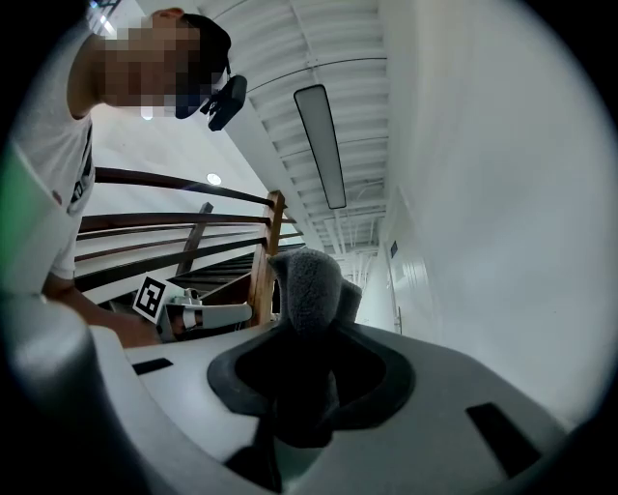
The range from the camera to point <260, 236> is 136.1 cm.
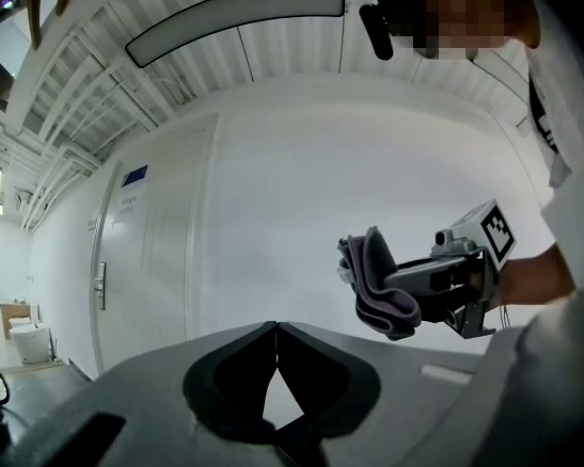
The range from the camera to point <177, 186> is 79.1 cm.
